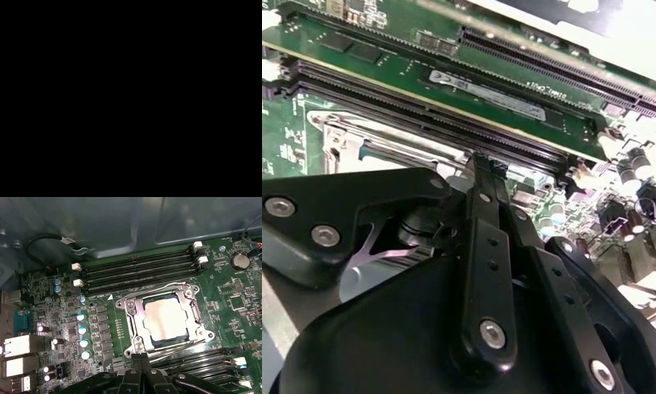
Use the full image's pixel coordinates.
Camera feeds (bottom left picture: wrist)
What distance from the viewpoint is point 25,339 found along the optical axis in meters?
0.152

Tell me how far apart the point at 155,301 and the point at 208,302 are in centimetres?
6.5

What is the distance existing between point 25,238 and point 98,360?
140mm

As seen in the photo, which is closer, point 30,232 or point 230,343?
point 30,232

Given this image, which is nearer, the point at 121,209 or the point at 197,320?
the point at 121,209

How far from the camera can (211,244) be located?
0.213m

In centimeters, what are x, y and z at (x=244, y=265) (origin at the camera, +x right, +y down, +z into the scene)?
(14.1, -4.0, 19.9)

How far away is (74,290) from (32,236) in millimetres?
71

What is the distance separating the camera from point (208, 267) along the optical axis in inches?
7.24

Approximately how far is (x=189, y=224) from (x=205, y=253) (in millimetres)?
51

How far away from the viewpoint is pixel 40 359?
0.174 metres

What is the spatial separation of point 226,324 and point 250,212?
0.129m

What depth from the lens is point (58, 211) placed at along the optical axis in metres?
0.131

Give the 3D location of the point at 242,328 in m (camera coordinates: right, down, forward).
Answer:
(0.129, 0.036, 0.185)

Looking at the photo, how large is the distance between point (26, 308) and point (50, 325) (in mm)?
34

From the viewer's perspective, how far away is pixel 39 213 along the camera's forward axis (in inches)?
5.10

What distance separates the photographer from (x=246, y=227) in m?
0.196

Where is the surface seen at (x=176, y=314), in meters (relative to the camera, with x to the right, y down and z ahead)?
(0.052, 0.019, 0.181)

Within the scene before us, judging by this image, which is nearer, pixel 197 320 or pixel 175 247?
pixel 197 320

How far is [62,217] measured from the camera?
13.8cm

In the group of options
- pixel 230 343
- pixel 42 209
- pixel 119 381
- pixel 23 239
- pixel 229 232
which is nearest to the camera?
pixel 119 381

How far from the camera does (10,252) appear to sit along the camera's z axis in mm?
146

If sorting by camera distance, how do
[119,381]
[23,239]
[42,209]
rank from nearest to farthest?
[119,381] → [42,209] → [23,239]
